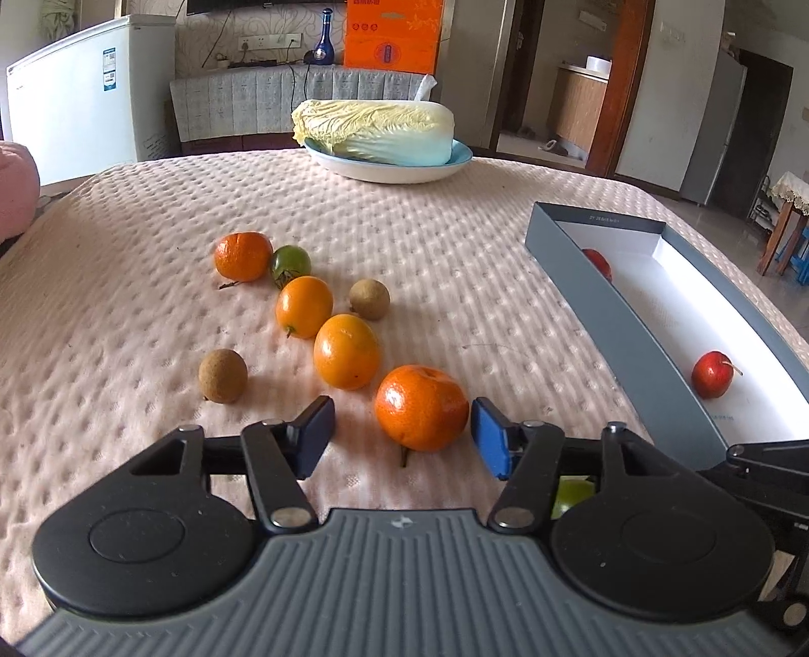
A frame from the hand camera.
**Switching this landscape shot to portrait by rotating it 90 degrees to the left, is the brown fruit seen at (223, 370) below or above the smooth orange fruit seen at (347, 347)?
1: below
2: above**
1

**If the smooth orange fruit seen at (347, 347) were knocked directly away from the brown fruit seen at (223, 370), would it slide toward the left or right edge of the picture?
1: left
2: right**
2

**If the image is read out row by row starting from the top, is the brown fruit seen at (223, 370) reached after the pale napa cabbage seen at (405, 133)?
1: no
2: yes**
2

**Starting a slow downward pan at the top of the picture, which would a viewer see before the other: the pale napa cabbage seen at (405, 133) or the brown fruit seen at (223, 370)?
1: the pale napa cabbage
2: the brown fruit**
1

